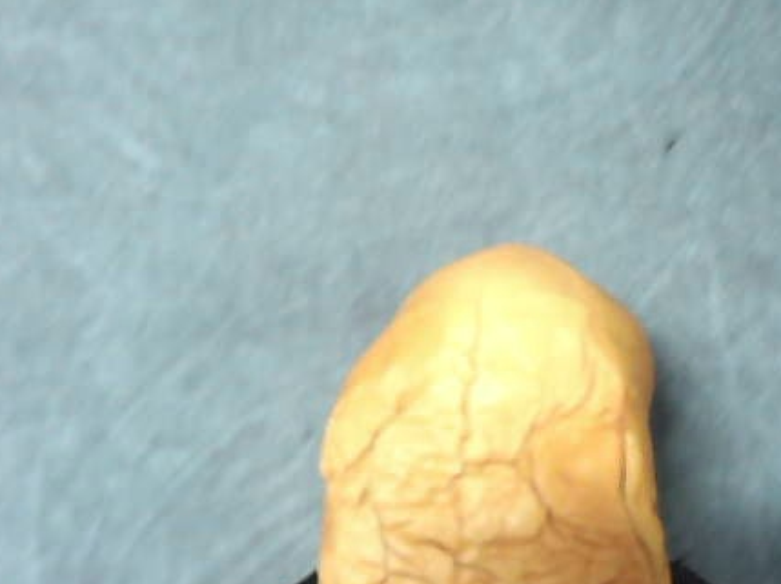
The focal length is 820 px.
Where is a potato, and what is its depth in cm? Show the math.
Location: (492, 566)
Opposite edges: (323, 541), (665, 541)
Apparent size = 665 − 323 = 342 px
Real size ≈ 4.3 cm
Distance from the camera = focal length × real size ÷ apparent size = 820 × 4.3 ÷ 342 = 10.3 cm
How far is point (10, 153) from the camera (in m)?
0.152
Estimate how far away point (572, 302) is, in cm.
10.7
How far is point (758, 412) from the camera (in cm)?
15.4
